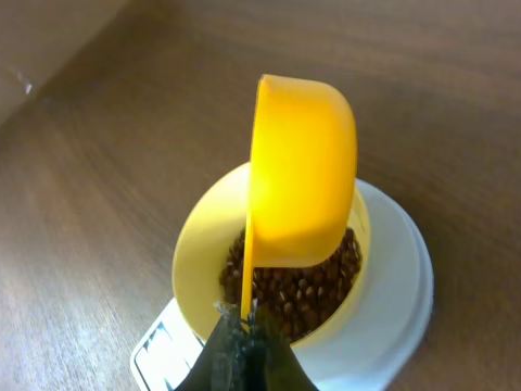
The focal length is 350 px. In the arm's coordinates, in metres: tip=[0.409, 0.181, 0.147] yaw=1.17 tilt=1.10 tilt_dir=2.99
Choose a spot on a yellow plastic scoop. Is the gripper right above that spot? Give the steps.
Yellow plastic scoop: pixel (304, 129)
Going straight down, the gripper lands at: (352, 383)
Offset right in the image ~ 0.023 m (measured parallel to the ground, though from here the point appears left of the landing spot)
Offset up in the image ~ 0.056 m
Image right, in the arm's axes = (cos(yaw), sin(yaw)) = (cos(1.17), sin(1.17)) = (0.390, 0.921)
Image up, in the arm's axes = (-sin(yaw), cos(yaw)) = (-0.921, 0.390)
Move = offset right * image right + offset up * image up = 0.023 * (0.390, 0.921) + 0.056 * (-0.921, 0.390) = (-0.043, 0.043) m
New position = tip + move = (0.409, 0.181) + (-0.043, 0.043) = (0.366, 0.224) m
Distance to move = sqrt((-0.043)**2 + 0.043**2) = 0.061 m
Lined up (within 0.02 m)? 0.061 >= 0.02, so no
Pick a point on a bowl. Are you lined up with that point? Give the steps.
Bowl: pixel (215, 223)
Going straight down, the gripper lands at: (352, 383)
Offset right in the image ~ -0.070 m
Offset up in the image ~ 0.096 m
Image right, in the arm's axes = (cos(yaw), sin(yaw)) = (cos(1.17), sin(1.17)) = (0.390, 0.921)
Image up, in the arm's axes = (-sin(yaw), cos(yaw)) = (-0.921, 0.390)
Move = offset right * image right + offset up * image up = -0.070 * (0.390, 0.921) + 0.096 * (-0.921, 0.390) = (-0.116, -0.027) m
New position = tip + move = (0.409, 0.181) + (-0.116, -0.027) = (0.293, 0.154) m
Distance to move = sqrt((-0.116)**2 + (-0.027)**2) = 0.119 m
Lined up (within 0.02 m)? 0.119 >= 0.02, so no
